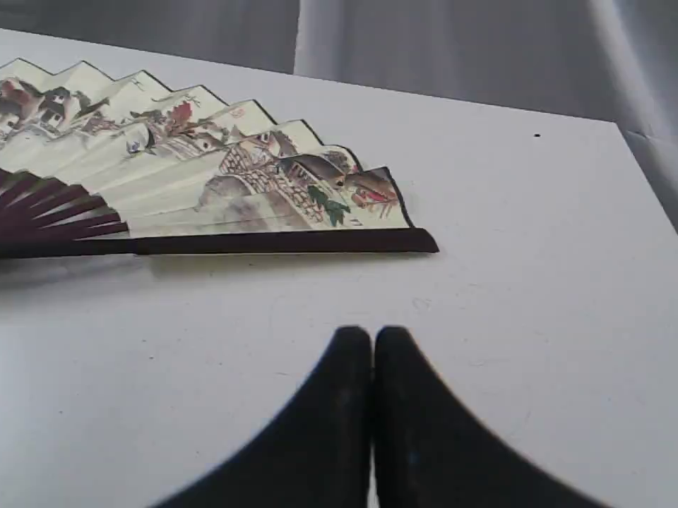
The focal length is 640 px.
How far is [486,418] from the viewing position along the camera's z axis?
338 mm

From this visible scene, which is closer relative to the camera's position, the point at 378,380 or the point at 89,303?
the point at 378,380

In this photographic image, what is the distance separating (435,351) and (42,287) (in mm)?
228

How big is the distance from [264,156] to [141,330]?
8.00 inches

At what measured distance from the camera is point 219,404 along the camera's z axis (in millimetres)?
328

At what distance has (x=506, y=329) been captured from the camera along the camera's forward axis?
0.393 metres

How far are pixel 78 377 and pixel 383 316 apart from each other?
0.169m

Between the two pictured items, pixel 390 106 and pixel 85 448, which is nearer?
pixel 85 448

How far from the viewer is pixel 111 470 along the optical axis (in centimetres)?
29.4

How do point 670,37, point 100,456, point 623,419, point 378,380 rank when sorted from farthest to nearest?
point 670,37, point 623,419, point 100,456, point 378,380

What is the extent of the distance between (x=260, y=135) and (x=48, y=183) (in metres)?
0.170

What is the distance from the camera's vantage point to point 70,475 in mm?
291

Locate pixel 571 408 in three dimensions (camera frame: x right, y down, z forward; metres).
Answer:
(0.127, 0.084, 0.350)

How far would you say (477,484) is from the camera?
0.065 metres

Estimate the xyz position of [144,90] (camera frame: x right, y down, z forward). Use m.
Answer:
(-0.178, -0.150, 0.592)

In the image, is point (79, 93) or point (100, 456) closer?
point (100, 456)

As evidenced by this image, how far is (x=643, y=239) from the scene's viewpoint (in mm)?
492

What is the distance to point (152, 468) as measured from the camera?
0.976 feet

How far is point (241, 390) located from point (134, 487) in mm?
67

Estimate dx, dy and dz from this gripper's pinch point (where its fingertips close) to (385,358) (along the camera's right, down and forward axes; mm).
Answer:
(1, -7, -21)

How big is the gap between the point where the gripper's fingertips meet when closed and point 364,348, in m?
0.018

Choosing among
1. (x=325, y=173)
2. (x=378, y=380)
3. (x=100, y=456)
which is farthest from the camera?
(x=325, y=173)

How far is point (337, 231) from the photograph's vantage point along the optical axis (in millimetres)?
444

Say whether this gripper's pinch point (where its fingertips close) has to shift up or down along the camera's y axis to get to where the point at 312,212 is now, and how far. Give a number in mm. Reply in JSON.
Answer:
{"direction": "up", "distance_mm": 53}

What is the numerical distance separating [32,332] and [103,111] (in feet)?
0.851

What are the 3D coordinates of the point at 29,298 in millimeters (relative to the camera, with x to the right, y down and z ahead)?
(-173, 24, 372)

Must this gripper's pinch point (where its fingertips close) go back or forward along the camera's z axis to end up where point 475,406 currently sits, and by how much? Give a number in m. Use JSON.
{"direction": "forward", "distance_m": 0.222}
